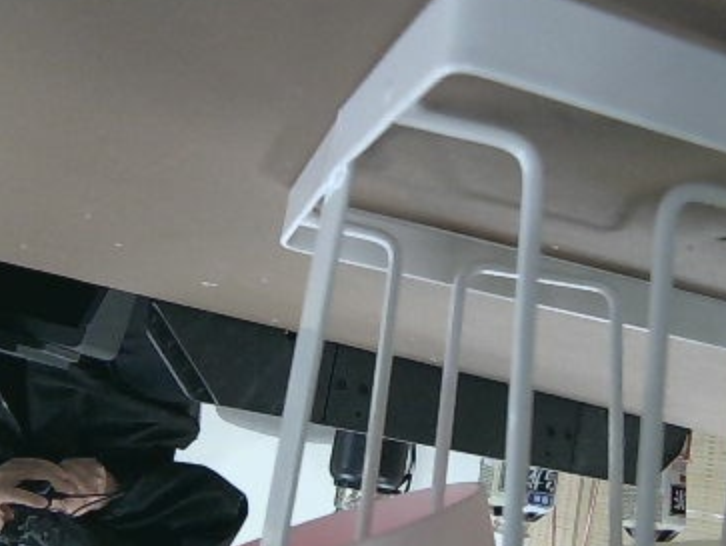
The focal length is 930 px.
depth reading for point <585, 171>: 191 mm
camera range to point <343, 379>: 541 mm
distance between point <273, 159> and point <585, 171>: 75 mm
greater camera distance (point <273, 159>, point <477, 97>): Point <273, 159>
